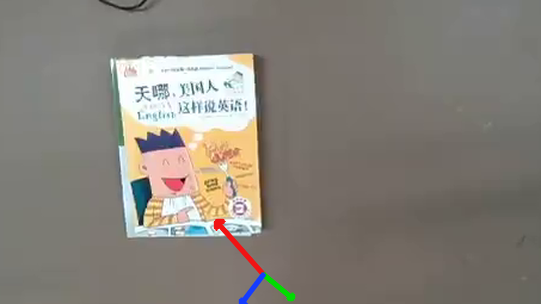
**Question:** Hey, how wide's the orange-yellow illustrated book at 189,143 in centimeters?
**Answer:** Roughly 18 centimeters

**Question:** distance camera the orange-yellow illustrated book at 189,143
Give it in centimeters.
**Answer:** Roughly 59 centimeters

